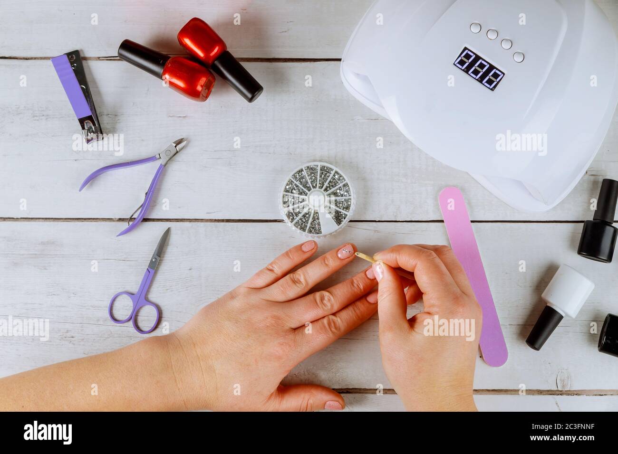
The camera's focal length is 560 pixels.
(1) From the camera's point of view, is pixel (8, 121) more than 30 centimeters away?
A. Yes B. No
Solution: A
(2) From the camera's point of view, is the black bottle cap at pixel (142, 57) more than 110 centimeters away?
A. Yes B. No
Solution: B
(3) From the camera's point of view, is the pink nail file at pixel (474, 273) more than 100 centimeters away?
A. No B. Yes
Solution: A
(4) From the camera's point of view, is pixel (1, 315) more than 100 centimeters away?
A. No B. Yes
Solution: A
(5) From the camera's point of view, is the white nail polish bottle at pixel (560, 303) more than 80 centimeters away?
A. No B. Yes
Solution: A
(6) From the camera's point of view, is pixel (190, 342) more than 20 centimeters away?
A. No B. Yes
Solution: B
